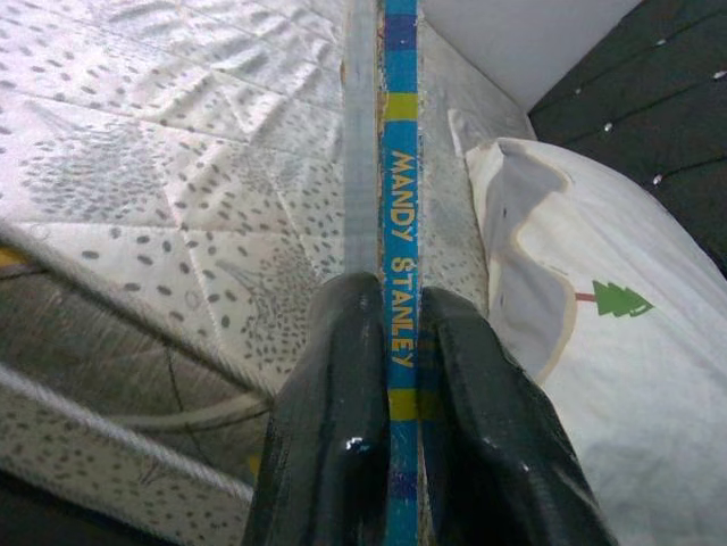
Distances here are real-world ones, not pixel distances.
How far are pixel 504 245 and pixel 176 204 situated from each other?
35.1 cm

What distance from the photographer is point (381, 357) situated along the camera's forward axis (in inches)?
2.73

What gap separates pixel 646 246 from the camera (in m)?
0.46

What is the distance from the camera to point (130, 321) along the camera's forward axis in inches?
9.81

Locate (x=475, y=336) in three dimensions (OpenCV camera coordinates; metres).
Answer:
(0.017, 0.010, 0.072)

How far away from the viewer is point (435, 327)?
7.5 cm

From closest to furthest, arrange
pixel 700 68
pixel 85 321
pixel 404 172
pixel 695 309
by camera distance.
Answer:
pixel 404 172, pixel 85 321, pixel 695 309, pixel 700 68

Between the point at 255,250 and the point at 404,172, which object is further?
the point at 255,250

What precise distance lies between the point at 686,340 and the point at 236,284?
0.35m

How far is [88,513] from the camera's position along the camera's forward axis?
0.36m

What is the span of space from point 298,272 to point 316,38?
0.48 meters

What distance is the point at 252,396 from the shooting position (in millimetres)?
272

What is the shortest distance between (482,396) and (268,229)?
31.0cm

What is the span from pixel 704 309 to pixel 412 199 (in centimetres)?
43.7

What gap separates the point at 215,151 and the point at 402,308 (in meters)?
0.33

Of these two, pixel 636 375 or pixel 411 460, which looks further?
pixel 636 375

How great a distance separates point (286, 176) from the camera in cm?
41.3

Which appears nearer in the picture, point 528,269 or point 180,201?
point 180,201

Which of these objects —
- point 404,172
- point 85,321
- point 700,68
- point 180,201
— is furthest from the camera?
point 700,68

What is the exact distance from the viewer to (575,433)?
33.2 cm

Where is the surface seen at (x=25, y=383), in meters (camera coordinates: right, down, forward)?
(-0.189, 0.060, 0.256)

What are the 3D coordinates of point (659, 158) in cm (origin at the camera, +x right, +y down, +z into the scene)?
(52.7, -20.9, 84.2)

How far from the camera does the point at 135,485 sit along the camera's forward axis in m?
0.31
